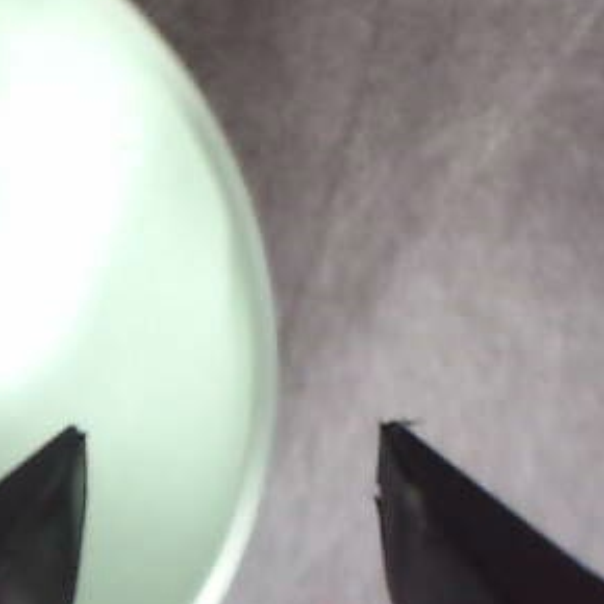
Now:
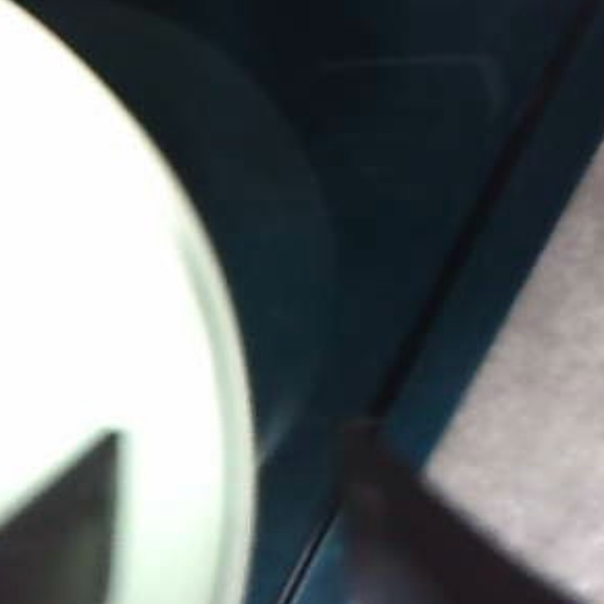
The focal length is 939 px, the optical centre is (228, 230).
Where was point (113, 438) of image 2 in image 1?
on the gripper
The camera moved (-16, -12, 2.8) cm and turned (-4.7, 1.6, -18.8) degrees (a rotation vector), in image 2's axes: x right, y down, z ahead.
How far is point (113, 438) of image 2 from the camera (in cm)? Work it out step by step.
In image 1: it moves with the camera, so can't triangulate
Estimated depth ~ 11.9 cm
